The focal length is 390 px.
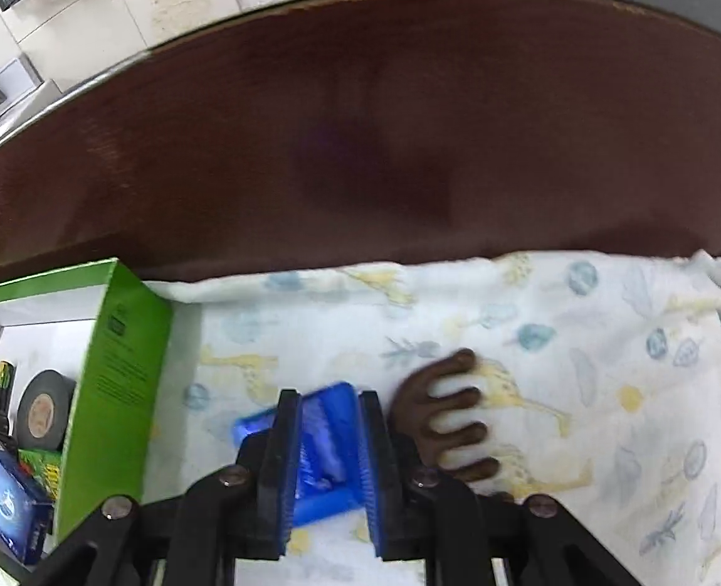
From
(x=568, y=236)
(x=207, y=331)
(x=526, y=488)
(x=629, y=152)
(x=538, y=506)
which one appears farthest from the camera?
(x=207, y=331)

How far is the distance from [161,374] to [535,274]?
240 mm

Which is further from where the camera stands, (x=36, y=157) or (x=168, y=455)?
(x=168, y=455)

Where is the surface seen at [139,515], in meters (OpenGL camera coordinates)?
(-0.046, -0.047, -0.062)

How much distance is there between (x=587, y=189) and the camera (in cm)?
16.1

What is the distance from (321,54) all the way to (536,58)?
7.9 cm

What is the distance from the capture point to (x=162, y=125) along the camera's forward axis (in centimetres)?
13.8

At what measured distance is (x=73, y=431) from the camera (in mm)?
142

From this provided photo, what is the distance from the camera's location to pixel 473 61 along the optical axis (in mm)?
117

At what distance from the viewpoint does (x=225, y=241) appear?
0.203 m

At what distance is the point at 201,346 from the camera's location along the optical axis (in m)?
0.235

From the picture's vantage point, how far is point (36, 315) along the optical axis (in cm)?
26.0

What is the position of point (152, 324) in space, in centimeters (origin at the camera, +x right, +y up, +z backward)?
(-13.5, -2.0, -22.4)

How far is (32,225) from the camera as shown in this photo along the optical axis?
183 mm

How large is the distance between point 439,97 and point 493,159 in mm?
39

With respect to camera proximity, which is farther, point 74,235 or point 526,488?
point 74,235

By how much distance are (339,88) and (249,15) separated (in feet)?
0.143
